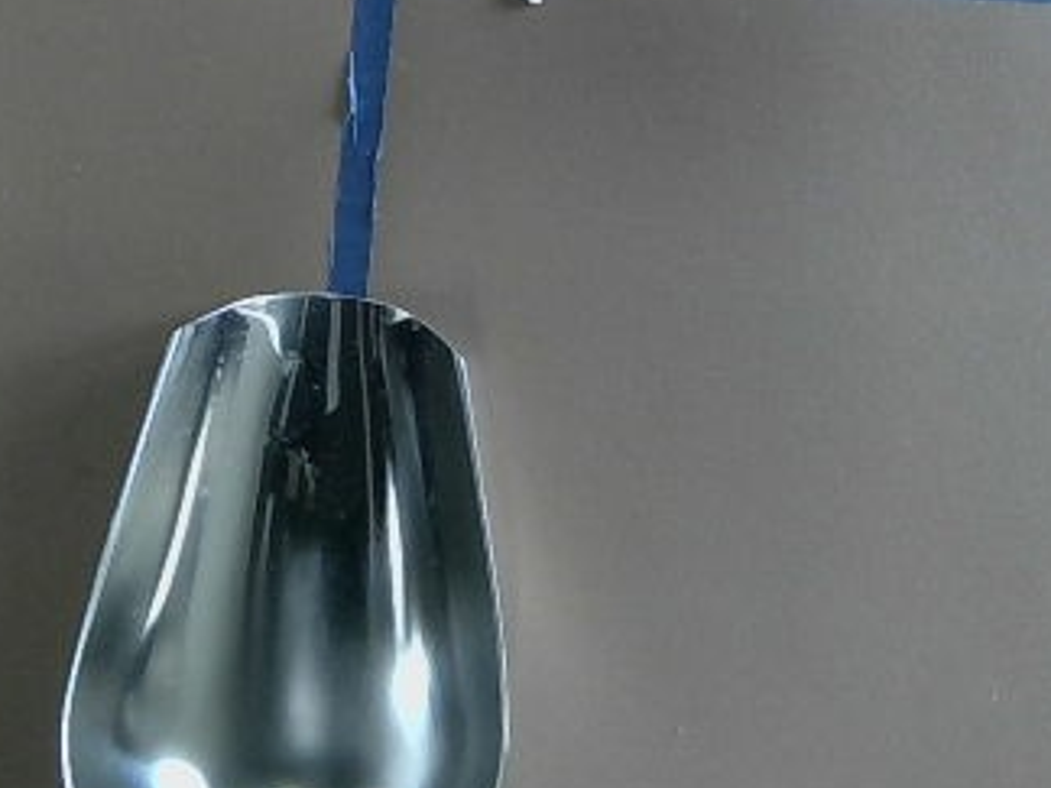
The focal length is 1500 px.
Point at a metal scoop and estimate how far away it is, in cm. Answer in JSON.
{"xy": [283, 705], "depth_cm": 34.0}
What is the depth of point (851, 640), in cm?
35.6
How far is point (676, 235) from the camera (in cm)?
36.5
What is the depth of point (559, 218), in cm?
36.8
